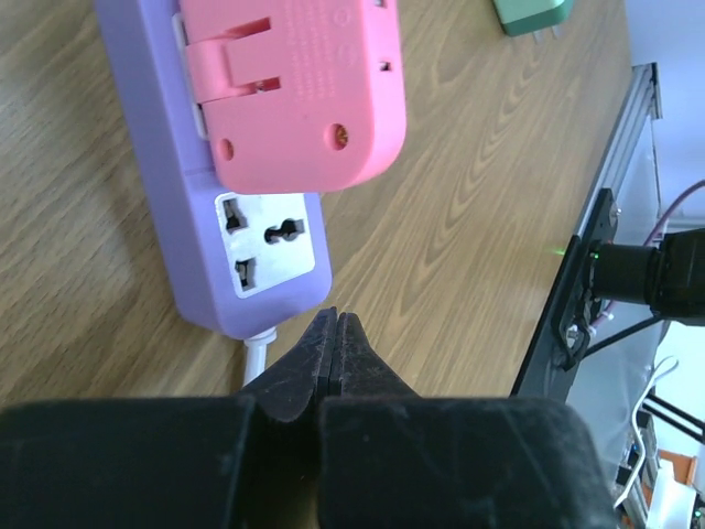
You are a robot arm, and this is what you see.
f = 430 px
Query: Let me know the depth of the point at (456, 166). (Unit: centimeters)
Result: About 28 centimetres.
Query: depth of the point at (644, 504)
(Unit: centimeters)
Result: About 85 centimetres.
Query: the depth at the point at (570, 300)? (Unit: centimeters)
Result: About 44 centimetres.
